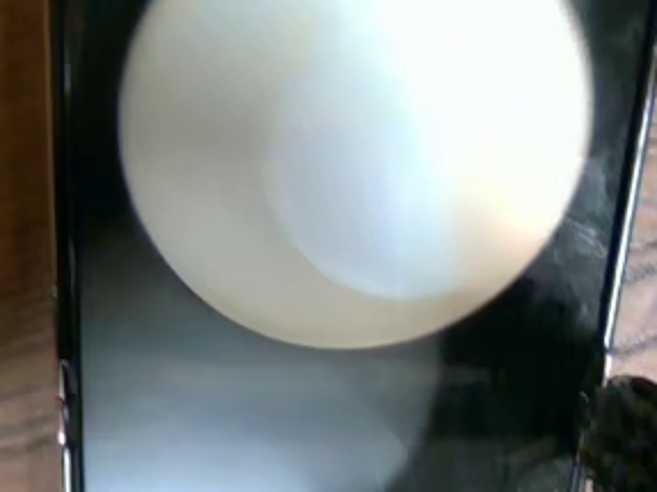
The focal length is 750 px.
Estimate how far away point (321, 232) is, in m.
0.090
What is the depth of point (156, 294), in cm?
9.1
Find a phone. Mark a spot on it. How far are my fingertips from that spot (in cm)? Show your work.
Where the fingertips would meet: at (255, 411), depth ~ 9.5 cm
Phone: at (257, 447), depth ~ 9.8 cm
Forward = object depth - fingertip depth = 9.8 - 9.5 = 0.3 cm
Right of the fingertips ~ 0.0 cm
Down from the fingertips ~ 0.6 cm
Straight-line distance = sqrt(forward**2 + right**2 + down**2) = sqrt(0.3**2 + 0.0**2 + 0.6**2) = 0.7 cm
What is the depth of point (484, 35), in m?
0.086
